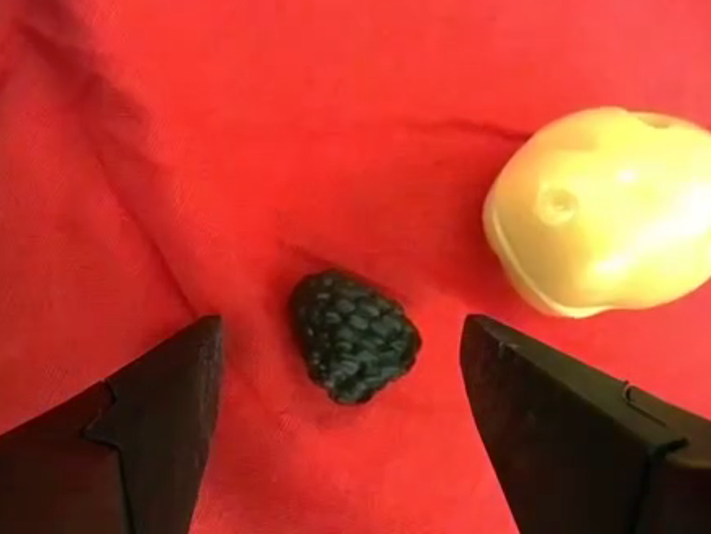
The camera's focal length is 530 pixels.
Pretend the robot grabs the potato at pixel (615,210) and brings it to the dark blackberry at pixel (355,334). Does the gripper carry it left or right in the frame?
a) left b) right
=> a
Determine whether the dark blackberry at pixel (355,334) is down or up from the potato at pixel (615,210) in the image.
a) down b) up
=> a
